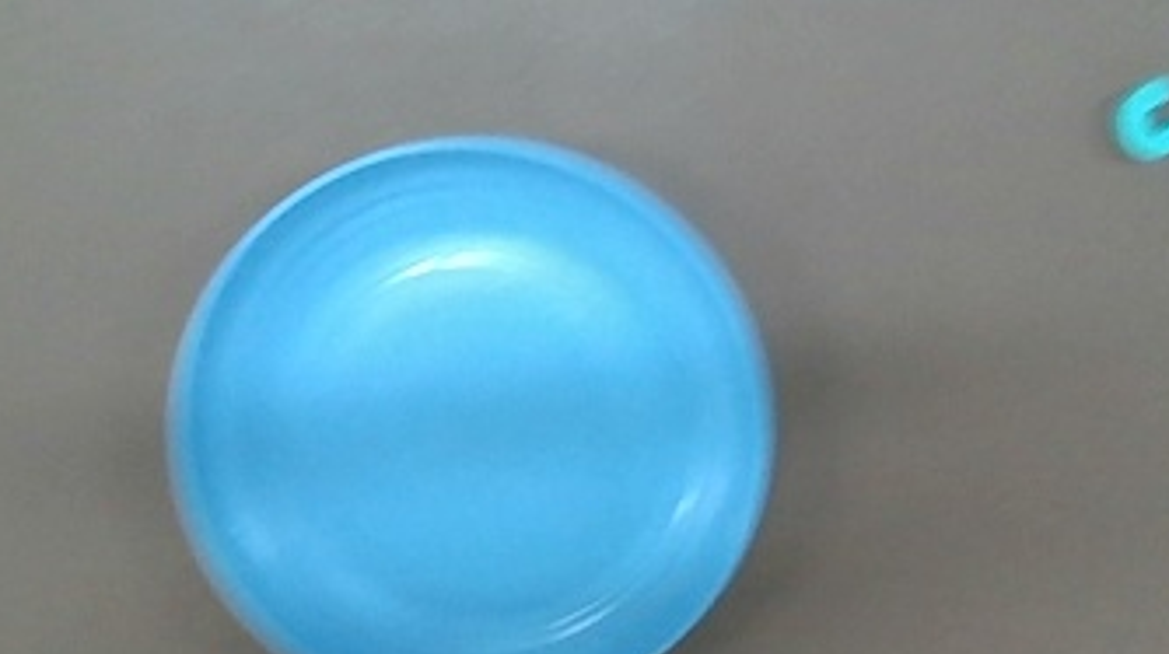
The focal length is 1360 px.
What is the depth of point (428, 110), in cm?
45.3
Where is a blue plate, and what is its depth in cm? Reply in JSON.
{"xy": [470, 400], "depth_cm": 46.9}
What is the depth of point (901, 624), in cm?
49.5
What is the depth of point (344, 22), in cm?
44.6
